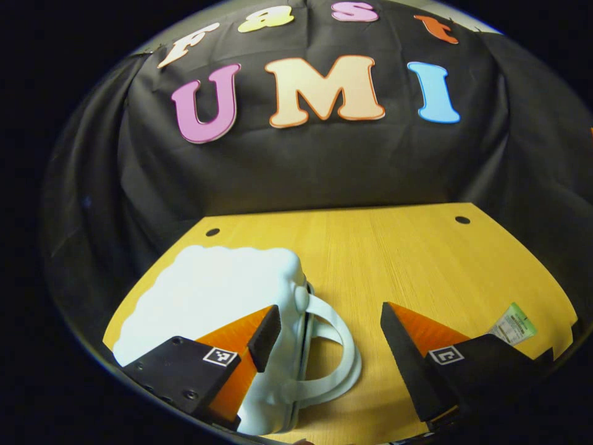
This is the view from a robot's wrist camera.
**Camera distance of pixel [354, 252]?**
about 0.434 metres

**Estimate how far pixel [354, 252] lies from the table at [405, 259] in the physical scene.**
about 0.118 metres

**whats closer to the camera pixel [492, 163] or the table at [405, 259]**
the table at [405, 259]

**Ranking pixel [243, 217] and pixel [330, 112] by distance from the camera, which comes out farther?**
pixel [243, 217]

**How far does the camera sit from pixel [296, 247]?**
about 0.492 metres

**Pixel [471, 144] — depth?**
about 0.433 metres

